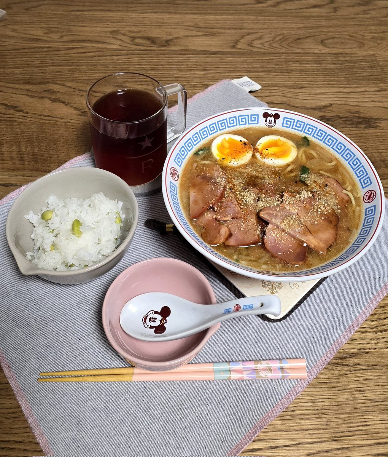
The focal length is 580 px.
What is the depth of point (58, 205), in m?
0.526
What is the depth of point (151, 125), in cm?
53.0
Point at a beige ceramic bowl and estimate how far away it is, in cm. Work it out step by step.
Pixel: (64, 190)
Opposite edges: (9, 245), (130, 189)
Size in pixels = √((130 - 9)² + (245 - 189)²) = 133 px
Actual size ≈ 12.0 cm
Distance = focal length · actual size / size in pixels = 580 · 12.0 / 133 = 52.3 cm
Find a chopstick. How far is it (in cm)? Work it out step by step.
Pixel: (185, 371)
Opposite edges: (39, 379), (304, 366)
Size in pixels = √((304 - 39)² + (379 - 366)²) = 265 px
Actual size ≈ 21.9 cm
Distance = focal length · actual size / size in pixels = 580 · 21.9 / 265 = 47.9 cm
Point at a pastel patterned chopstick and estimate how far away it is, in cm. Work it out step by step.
Pixel: (189, 376)
Opposite edges: (38, 379), (306, 372)
Size in pixels = √((306 - 38)² + (379 - 372)²) = 268 px
Actual size ≈ 22.1 cm
Distance = focal length · actual size / size in pixels = 580 · 22.1 / 268 = 47.8 cm
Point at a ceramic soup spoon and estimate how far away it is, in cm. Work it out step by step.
Pixel: (184, 313)
Opposite edges: (120, 320), (279, 305)
Size in pixels = √((279 - 120)² + (320 - 305)²) = 160 px
Actual size ≈ 13.3 cm
Distance = focal length · actual size / size in pixels = 580 · 13.3 / 160 = 48.2 cm
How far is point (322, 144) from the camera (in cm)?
58.0
